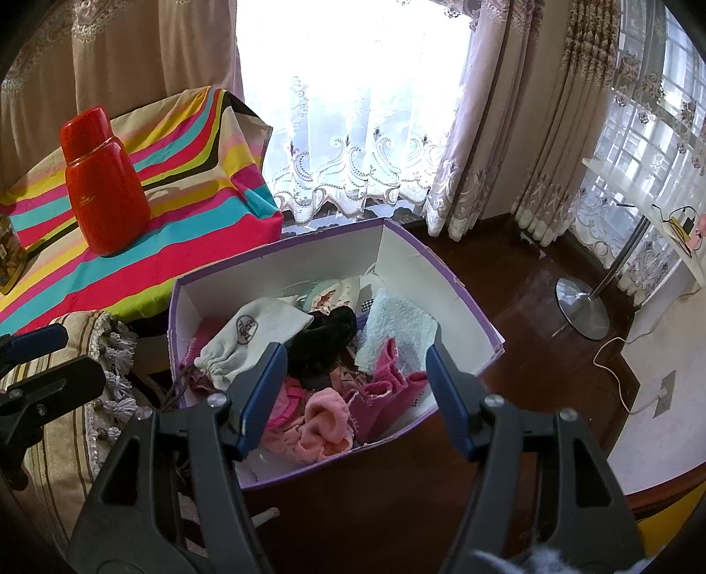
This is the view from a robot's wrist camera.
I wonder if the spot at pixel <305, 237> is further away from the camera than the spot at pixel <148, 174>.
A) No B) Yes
A) No
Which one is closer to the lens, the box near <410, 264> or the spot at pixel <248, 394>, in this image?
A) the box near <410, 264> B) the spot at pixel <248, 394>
B) the spot at pixel <248, 394>
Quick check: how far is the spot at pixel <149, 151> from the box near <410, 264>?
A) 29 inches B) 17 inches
A) 29 inches
